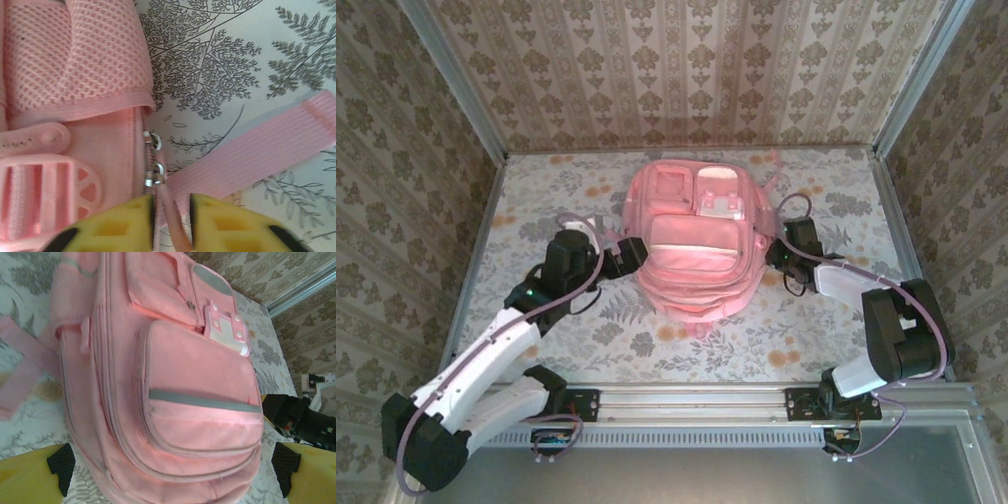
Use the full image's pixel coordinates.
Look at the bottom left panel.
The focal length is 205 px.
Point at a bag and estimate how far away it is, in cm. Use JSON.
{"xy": [178, 388], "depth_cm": 21.5}
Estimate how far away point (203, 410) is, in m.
0.226
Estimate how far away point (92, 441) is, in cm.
20.0
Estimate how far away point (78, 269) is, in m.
0.245
